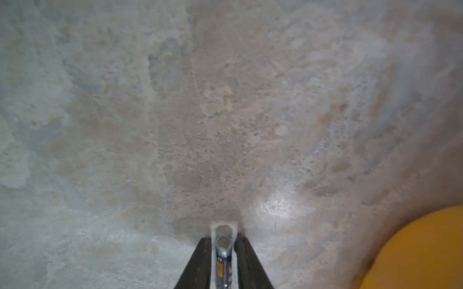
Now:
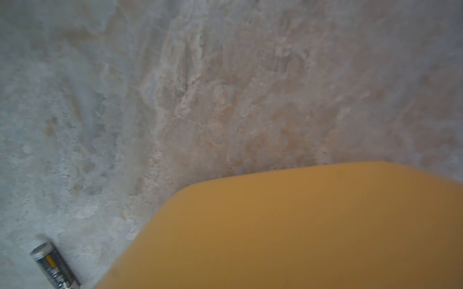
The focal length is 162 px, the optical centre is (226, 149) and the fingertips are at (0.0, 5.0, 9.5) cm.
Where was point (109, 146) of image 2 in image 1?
[382, 151]
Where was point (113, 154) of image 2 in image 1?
[379, 160]
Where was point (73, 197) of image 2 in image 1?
[295, 194]
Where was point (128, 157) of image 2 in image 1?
[394, 166]
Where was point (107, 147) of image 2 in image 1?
[380, 151]
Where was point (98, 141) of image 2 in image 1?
[373, 142]
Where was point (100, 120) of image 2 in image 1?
[395, 121]
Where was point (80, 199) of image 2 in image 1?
[301, 197]
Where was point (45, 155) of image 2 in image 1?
[298, 143]
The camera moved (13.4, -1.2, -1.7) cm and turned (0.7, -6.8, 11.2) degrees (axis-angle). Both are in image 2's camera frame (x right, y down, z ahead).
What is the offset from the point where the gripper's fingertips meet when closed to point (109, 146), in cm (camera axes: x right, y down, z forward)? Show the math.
Same point in image 1: (382, 151)
Lens distortion: small
Corrected for the turn = (382, 151) rotated by (-0.7, 6.8, -11.2) degrees = (421, 117)
Disparity in x = 421 - 109 = 312 px
Pixels from centre = 421 - 226 = 195 px
Depth = (focal length × move right - pixels from centre × move ahead) / disparity = (162 × 13.4 - 195 × (-1.7)) / 312 = (2170.8 - (-331.5)) / 312 = 2502.3 / 312 = 8.0 cm
Right of the camera = (x - centre x) × depth / focal length = (109 - 226) × 8.0 / 162 = -5.8 cm
Down from the camera = (y - centre y) × depth / focal length = (146 - 149) × 8.0 / 162 = -0.1 cm
Offset = (right, down, depth) - fingertips = (-5.8, -0.1, 8.0) - (0.0, 5.0, 9.5) = (-5.8, -5.1, -1.5) cm
Between the fingers? no
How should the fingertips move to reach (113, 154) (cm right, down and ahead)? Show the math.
Same point in image 1: (379, 160)
Lens distortion: small
Corrected for the turn = (379, 160) rotated by (-0.7, 6.8, -11.2) degrees = (419, 128)
Disparity in x = 419 - 113 = 306 px
Pixels from centre = 419 - 226 = 193 px
Depth = (focal length × move right - pixels from centre × move ahead) / disparity = (162 × 13.4 - 193 × (-1.7)) / 306 = (2170.8 - (-328.1)) / 306 = 2498.9 / 306 = 8.2 cm
Right of the camera = (x - centre x) × depth / focal length = (113 - 226) × 8.2 / 162 = -5.7 cm
Down from the camera = (y - centre y) × depth / focal length = (154 - 149) × 8.2 / 162 = 0.3 cm
Offset = (right, down, depth) - fingertips = (-5.7, 0.3, 8.2) - (0.0, 5.0, 9.5) = (-5.7, -4.7, -1.3) cm
Between the fingers? no
